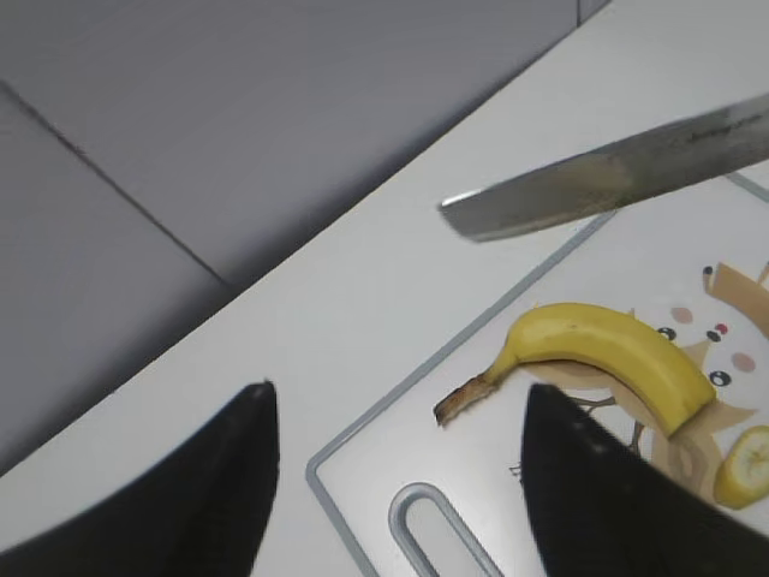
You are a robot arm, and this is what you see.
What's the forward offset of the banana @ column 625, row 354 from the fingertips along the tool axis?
21.1 centimetres
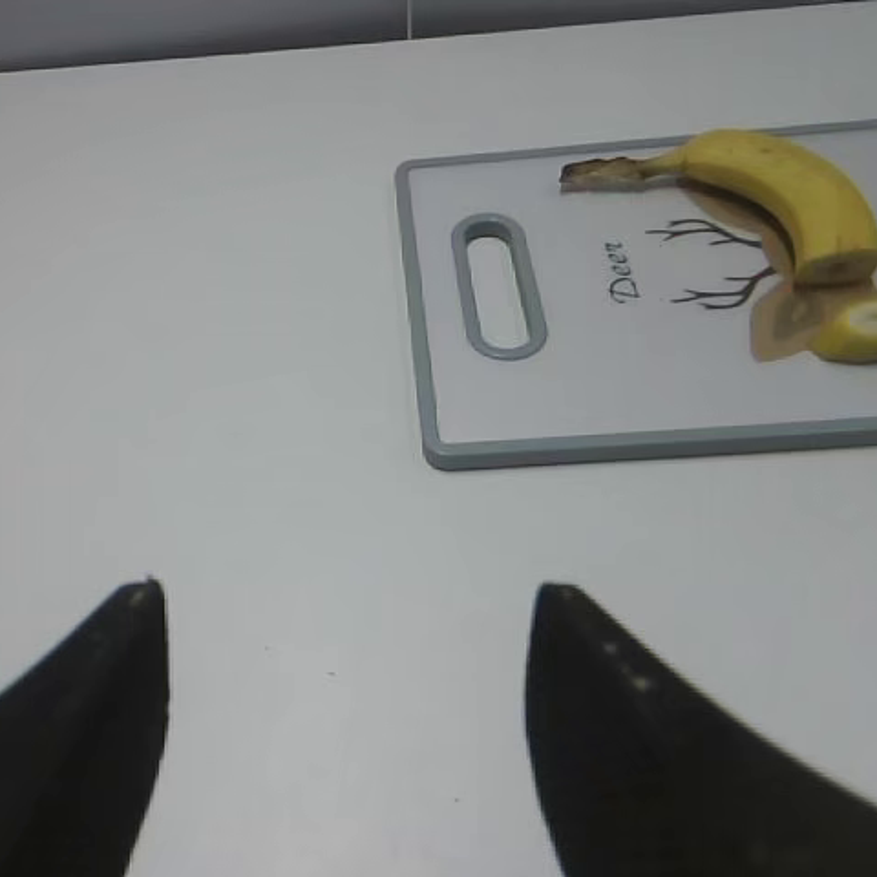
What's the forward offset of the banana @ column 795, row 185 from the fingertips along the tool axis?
37.0 centimetres
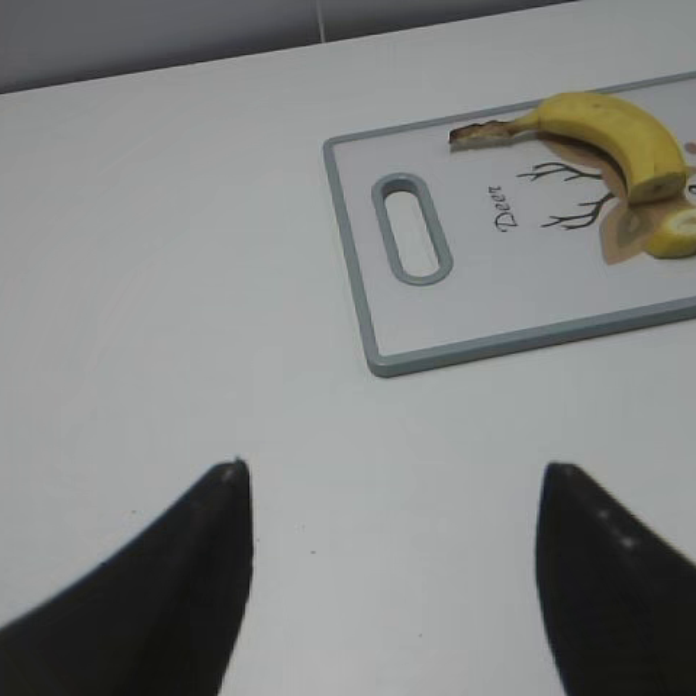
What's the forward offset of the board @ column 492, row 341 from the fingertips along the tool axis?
28.2 centimetres
